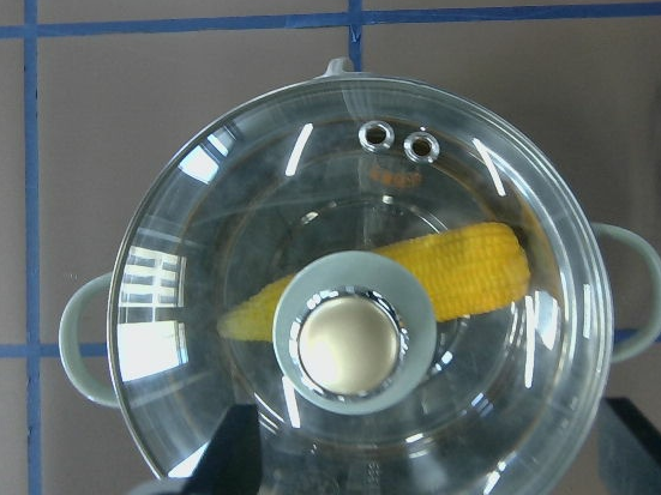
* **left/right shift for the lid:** 22 millimetres left
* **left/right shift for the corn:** 36 millimetres right
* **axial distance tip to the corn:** 144 millimetres
